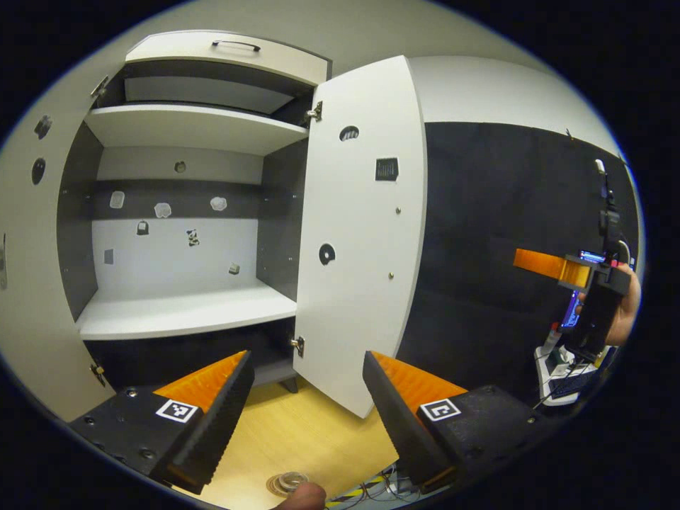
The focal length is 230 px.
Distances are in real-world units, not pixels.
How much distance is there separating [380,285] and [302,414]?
467 millimetres

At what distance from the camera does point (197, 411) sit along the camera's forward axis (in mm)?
57

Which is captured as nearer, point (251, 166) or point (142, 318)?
point (142, 318)

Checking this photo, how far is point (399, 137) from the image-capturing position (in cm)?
26.8

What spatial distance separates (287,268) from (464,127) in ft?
4.520

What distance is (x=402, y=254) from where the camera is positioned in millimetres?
279

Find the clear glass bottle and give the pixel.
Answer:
(288,483)

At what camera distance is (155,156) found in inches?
15.07

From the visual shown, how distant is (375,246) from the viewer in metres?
0.309

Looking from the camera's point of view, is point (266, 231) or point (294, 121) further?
point (266, 231)

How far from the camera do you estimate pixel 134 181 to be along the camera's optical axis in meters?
0.360

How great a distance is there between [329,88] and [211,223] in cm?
48.9

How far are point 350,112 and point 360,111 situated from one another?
25 mm

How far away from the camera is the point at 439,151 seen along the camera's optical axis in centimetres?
104.5

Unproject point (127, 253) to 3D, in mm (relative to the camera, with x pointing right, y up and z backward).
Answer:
(-523, 6, -377)

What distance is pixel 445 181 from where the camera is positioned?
1.069 metres

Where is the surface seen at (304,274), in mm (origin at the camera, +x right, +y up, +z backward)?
(-68, -43, -429)

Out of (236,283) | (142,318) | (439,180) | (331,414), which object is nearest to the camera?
(142,318)
